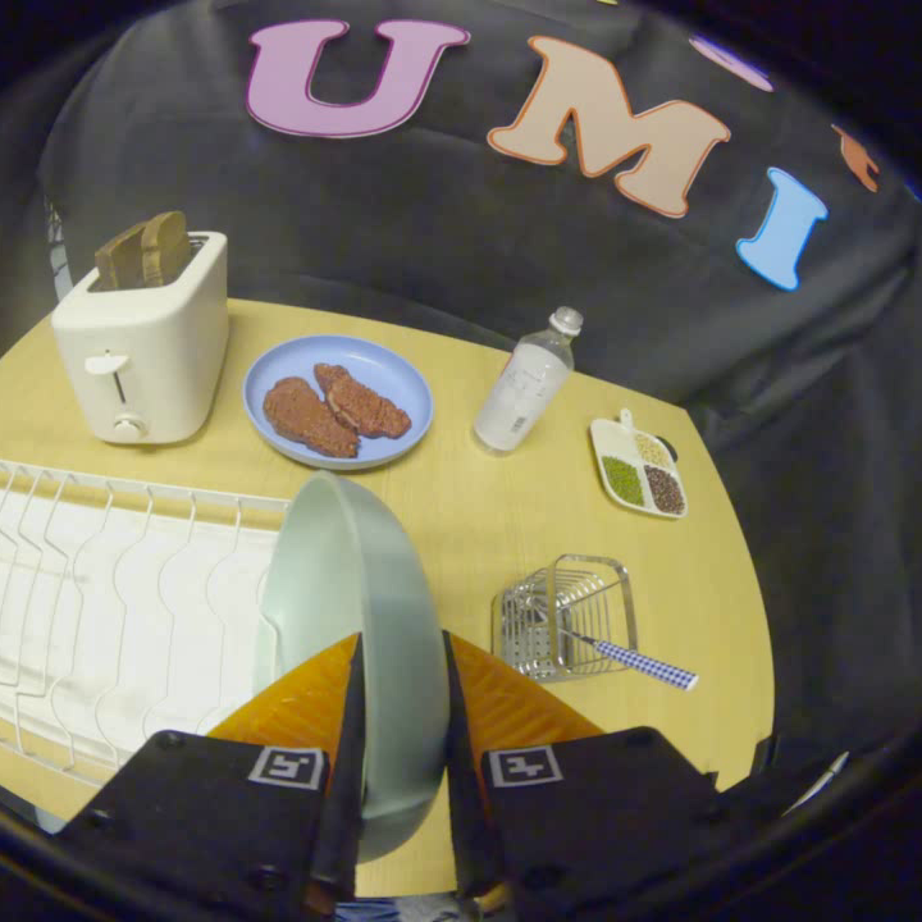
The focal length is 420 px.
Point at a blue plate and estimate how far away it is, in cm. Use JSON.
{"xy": [377, 366], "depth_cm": 49.4}
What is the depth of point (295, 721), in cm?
8.2
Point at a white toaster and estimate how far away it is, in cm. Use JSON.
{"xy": [142, 334], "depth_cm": 24.9}
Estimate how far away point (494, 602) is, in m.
0.346
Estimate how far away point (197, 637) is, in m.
0.264
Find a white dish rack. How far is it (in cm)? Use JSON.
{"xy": [74, 635], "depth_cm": 22.4}
